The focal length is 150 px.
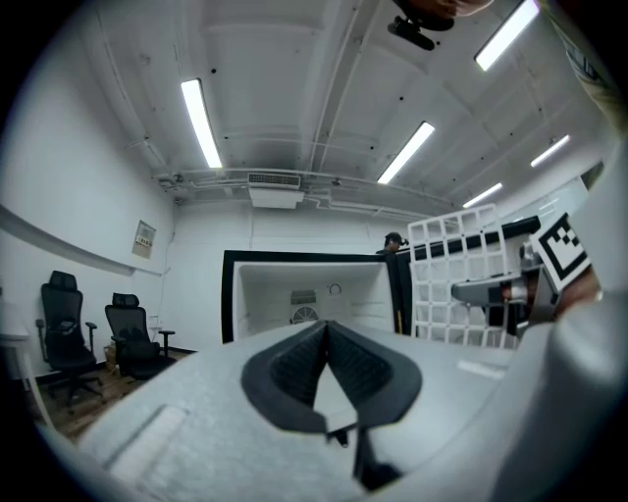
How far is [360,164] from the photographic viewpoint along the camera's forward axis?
2648mm

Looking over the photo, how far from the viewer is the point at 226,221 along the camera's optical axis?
2510mm

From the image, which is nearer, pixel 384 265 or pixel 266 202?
pixel 384 265

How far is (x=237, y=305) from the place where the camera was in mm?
250

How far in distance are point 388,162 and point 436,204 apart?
7.909 ft

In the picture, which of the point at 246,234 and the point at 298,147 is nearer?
the point at 298,147

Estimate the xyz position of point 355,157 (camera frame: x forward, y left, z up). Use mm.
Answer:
(2497, -719, 1753)

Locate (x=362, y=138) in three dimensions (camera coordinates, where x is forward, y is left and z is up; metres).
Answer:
(2.116, -0.762, 1.891)

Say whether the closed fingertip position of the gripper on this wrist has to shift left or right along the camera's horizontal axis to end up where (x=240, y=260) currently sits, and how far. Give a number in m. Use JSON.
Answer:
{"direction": "left", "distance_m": 0.157}

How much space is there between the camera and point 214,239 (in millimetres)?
2373

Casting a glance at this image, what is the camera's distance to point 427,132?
1286 mm

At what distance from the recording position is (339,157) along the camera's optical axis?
2.475 m

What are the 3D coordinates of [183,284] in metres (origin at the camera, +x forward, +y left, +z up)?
(2.032, 2.358, -0.619)

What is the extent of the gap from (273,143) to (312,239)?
5.885ft

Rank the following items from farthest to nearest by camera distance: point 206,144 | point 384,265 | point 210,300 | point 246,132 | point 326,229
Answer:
point 326,229
point 210,300
point 246,132
point 206,144
point 384,265

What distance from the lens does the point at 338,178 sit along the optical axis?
2.187 metres

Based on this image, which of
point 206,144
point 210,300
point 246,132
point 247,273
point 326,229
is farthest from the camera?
point 326,229

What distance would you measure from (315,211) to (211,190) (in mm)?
2197

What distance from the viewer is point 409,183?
3.199 meters

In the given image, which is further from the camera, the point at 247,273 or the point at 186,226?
the point at 186,226

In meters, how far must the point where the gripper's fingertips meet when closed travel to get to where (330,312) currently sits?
0.434

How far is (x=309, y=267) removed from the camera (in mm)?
325

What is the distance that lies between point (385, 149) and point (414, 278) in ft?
9.661

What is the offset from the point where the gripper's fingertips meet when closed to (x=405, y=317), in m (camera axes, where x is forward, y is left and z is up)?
(0.210, -0.212, -0.116)

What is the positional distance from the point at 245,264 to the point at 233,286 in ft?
0.162

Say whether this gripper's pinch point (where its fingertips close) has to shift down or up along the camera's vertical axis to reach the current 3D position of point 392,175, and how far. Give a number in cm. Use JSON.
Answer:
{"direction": "up", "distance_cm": 123.3}

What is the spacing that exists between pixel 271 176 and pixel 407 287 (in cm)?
237.9
